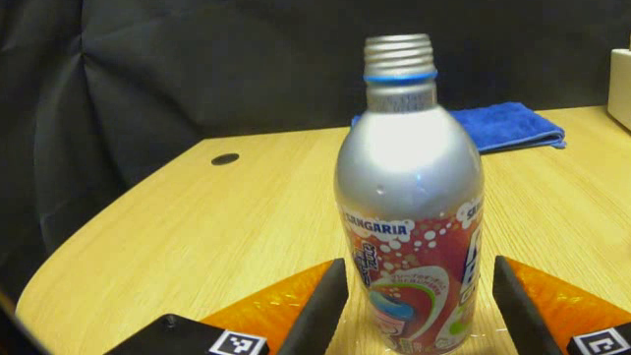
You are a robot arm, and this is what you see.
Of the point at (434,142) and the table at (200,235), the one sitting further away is the table at (200,235).
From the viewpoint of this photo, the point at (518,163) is 34 centimetres away.
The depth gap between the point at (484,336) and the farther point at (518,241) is 6 centimetres.
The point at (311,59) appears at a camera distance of 52 centimetres.
